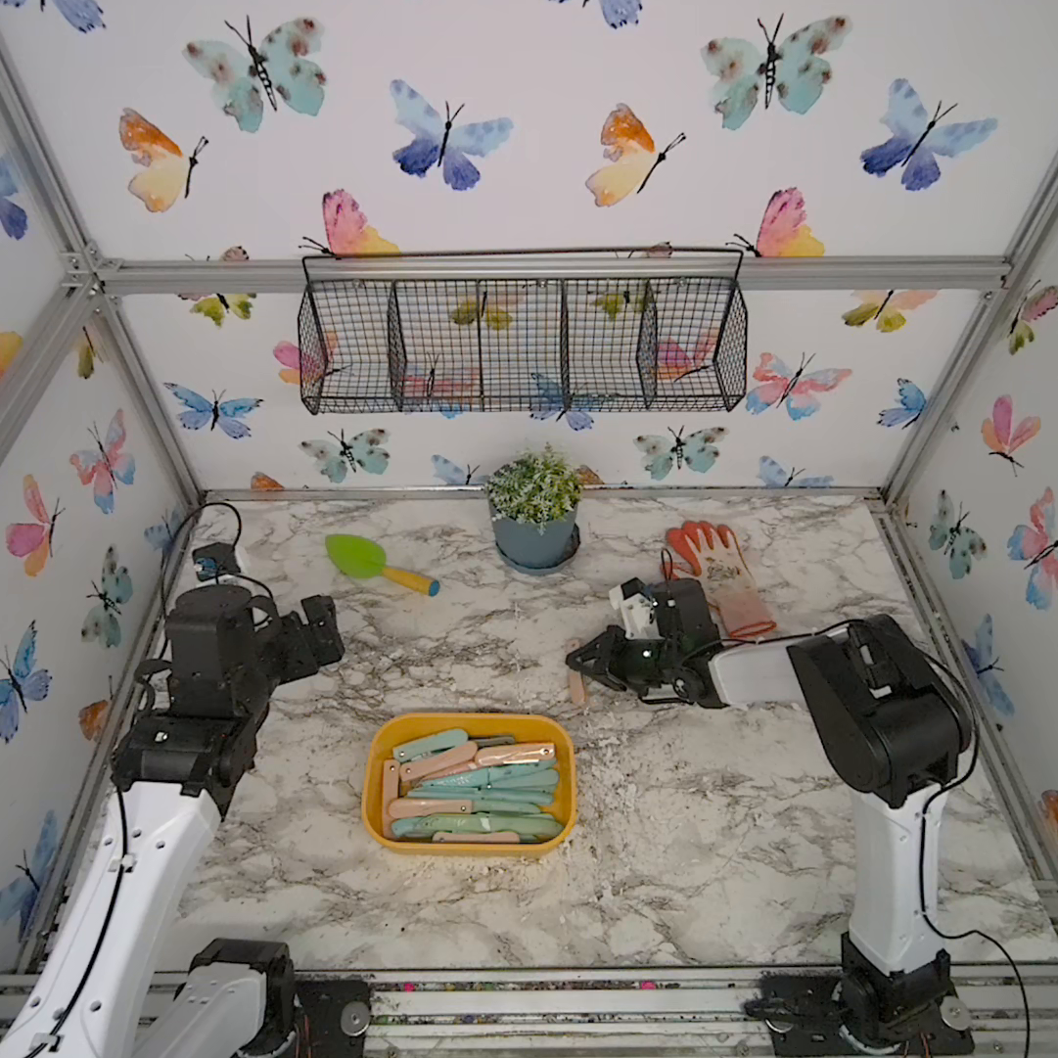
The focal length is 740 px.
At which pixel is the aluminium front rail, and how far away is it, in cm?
(517, 1016), 76.7 cm
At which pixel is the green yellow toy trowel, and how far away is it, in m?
(360, 556), 1.161 m
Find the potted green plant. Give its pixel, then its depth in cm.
(534, 496), 101.0 cm
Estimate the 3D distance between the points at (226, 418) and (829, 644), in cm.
94.5
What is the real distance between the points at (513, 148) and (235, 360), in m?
0.489
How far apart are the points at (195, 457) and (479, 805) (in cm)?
74.5
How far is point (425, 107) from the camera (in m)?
0.828
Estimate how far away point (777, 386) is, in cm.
112.9
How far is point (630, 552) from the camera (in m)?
1.160
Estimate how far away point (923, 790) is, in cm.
57.9
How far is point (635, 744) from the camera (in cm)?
95.5
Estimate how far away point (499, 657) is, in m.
1.032
